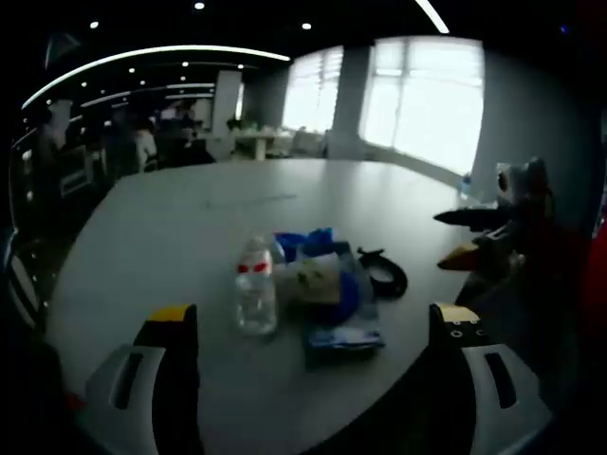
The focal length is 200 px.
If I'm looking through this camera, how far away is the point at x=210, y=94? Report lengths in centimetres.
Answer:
421.1 centimetres.
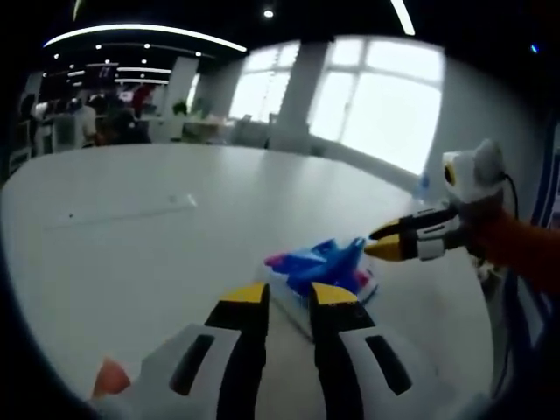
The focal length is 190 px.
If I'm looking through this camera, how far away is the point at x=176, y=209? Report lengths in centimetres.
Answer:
25.7 centimetres.
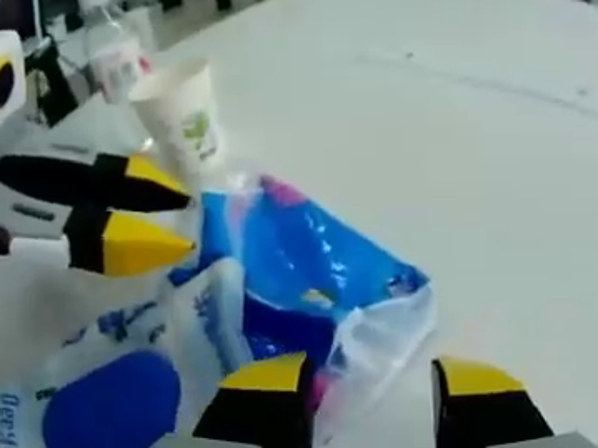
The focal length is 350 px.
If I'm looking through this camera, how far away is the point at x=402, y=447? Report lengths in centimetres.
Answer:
12.0 centimetres.
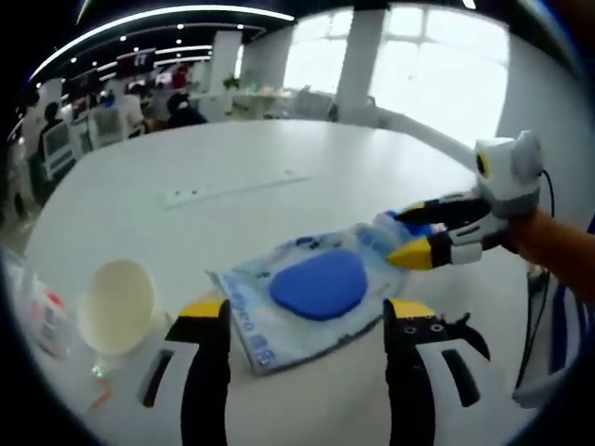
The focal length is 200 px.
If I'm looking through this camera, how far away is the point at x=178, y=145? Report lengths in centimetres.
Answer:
47.8 centimetres.
